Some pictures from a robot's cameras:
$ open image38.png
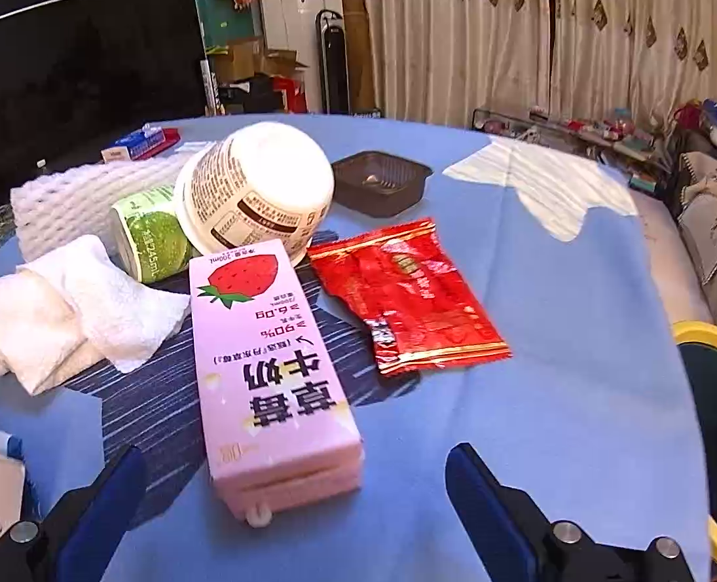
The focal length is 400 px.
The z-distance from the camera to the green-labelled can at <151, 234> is 20.3 cm.
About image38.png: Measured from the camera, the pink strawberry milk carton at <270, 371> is 13.4 cm away.
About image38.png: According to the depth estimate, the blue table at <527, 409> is 16.6 cm from the camera.
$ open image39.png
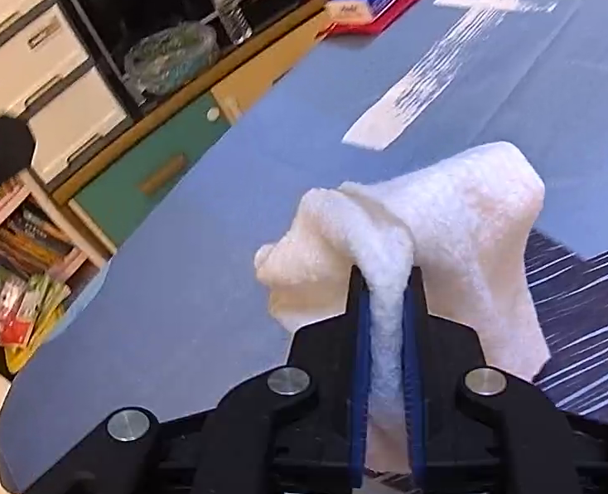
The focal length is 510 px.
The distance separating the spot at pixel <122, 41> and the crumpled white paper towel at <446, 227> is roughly 153.9 cm.
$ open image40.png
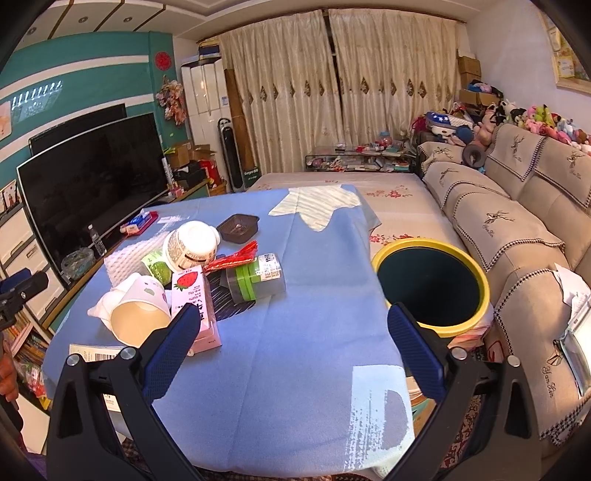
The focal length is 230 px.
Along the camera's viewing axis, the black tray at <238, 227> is 44.3 cm out.
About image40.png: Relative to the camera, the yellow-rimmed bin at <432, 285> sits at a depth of 43.8 cm.
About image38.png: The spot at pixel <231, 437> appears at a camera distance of 11.3 cm.
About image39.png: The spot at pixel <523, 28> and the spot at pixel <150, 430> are 36.8 cm apart.
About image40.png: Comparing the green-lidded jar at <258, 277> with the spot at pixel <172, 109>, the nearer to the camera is the green-lidded jar at <258, 277>.
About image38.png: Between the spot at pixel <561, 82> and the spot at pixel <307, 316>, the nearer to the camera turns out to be the spot at pixel <307, 316>.
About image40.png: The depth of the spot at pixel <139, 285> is 23.1 cm.
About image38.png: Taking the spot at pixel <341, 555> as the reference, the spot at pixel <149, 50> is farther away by 138.0 cm.
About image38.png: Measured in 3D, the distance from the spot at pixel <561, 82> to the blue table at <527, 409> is 284.1 cm.
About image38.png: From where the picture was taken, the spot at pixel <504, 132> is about 227.0 cm away.
